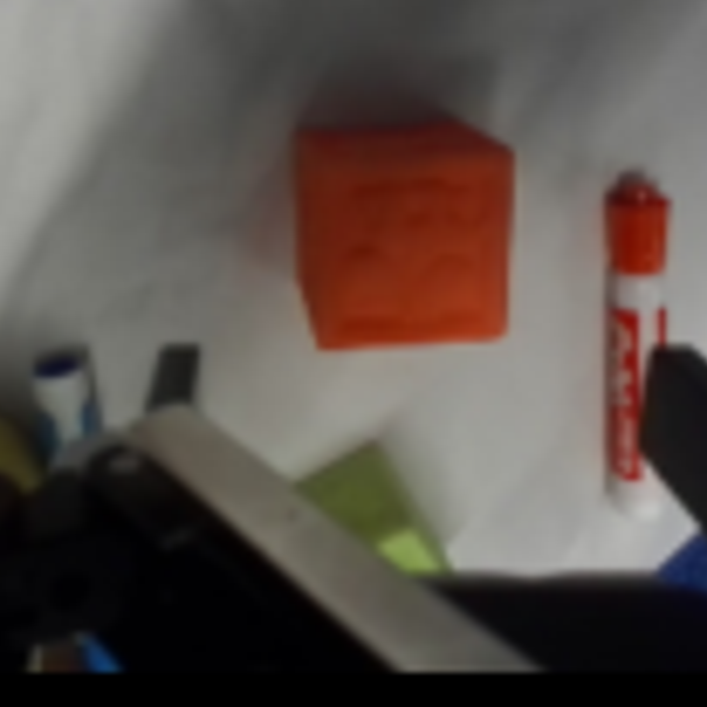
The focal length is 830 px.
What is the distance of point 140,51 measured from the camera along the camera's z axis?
0.809 feet

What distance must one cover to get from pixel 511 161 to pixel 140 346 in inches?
5.53

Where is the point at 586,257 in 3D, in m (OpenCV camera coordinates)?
(0.081, -0.035, 0.300)

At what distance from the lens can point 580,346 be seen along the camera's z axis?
1.033 ft

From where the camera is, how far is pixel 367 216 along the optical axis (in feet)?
0.758

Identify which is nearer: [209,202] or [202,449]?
[202,449]

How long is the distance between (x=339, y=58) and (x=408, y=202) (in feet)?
0.204

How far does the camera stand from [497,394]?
0.318 m

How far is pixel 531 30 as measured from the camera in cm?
26.5

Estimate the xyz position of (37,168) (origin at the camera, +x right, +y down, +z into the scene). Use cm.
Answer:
(-10.3, -6.0, 25.6)

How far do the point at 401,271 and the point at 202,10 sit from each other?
10.3cm

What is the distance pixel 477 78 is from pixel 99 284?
0.144 meters

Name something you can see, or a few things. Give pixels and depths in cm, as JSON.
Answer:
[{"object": "red cube", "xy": [401, 236], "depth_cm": 23.4}]

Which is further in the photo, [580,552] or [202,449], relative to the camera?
[580,552]

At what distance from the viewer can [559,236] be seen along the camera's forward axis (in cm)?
29.5

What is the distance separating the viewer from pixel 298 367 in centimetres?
30.0

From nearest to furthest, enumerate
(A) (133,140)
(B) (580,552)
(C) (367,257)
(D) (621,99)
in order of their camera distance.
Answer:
1. (C) (367,257)
2. (A) (133,140)
3. (D) (621,99)
4. (B) (580,552)

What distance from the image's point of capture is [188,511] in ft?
0.330
